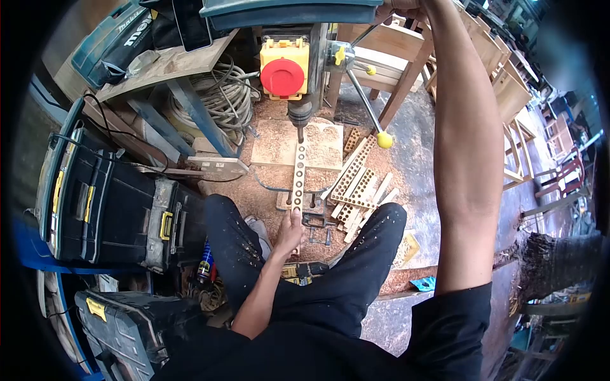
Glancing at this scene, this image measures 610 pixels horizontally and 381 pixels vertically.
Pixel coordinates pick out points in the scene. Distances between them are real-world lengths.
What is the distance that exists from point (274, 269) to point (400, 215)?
0.385 m

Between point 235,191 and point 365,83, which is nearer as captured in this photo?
point 365,83

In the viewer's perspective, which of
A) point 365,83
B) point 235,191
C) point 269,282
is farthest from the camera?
point 235,191

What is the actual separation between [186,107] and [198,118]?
0.067 m

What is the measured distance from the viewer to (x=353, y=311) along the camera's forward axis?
0.440 m

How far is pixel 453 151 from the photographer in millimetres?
143

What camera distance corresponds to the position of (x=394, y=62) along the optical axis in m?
0.720

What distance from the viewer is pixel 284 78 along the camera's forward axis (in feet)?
0.518

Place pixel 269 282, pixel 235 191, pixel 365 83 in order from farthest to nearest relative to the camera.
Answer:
1. pixel 235 191
2. pixel 365 83
3. pixel 269 282

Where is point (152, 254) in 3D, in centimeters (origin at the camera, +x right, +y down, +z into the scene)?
(-53.7, 23.2, 46.3)

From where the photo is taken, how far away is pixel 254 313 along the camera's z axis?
1.108ft

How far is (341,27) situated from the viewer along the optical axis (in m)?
0.460

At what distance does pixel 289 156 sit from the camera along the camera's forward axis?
52.8 centimetres

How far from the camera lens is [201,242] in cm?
74.9

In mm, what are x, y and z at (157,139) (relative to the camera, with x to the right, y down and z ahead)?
(-813, -244, 768)

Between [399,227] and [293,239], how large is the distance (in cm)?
31.1

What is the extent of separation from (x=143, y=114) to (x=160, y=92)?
0.279 meters

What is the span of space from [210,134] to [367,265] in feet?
2.336

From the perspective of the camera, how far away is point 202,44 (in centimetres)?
32.6

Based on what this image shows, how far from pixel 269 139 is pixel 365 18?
1.465ft

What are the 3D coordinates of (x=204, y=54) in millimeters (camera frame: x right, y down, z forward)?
(-252, -308, 327)

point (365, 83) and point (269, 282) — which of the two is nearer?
point (269, 282)
